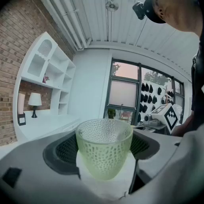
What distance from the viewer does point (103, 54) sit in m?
1.405

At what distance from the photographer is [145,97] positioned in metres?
1.577

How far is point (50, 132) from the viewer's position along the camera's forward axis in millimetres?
481

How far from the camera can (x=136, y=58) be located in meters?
1.434

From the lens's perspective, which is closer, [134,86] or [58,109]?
[58,109]

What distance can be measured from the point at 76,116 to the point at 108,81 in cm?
107.9

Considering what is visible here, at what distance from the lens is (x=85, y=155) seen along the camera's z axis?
0.183 ft

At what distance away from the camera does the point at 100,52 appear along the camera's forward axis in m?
1.409

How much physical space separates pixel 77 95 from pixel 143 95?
181.3 centimetres

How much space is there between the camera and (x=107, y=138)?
0.094 metres

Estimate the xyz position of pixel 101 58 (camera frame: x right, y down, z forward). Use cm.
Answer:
(-1.7, -115.8, 140.2)

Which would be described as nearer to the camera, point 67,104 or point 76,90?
point 67,104

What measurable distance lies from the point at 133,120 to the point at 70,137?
6.143ft

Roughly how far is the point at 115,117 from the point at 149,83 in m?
1.530

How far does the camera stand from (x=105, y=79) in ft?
4.501

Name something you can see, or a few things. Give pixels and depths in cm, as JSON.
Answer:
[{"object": "cup", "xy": [103, 149], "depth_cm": 4.7}]

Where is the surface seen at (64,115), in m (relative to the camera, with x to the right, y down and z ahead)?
(-0.800, 0.280, 1.161)

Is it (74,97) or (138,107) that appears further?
(138,107)
